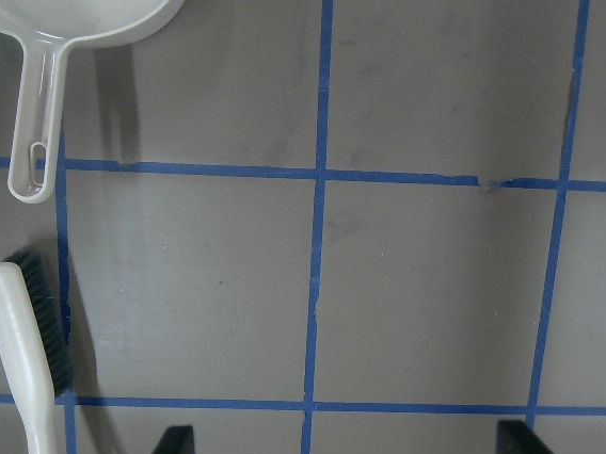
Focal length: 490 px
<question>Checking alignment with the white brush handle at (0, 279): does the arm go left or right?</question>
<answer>Left for the white brush handle at (0, 279).</answer>
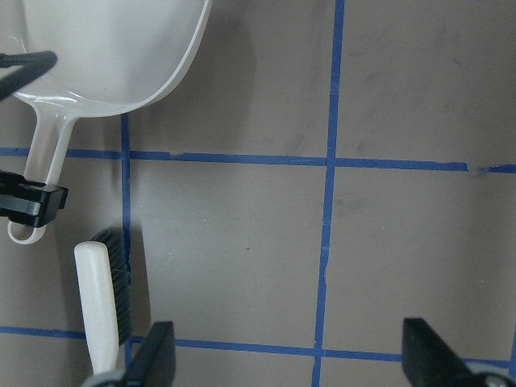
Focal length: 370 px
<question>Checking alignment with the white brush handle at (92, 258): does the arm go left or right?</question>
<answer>Left for the white brush handle at (92, 258).</answer>
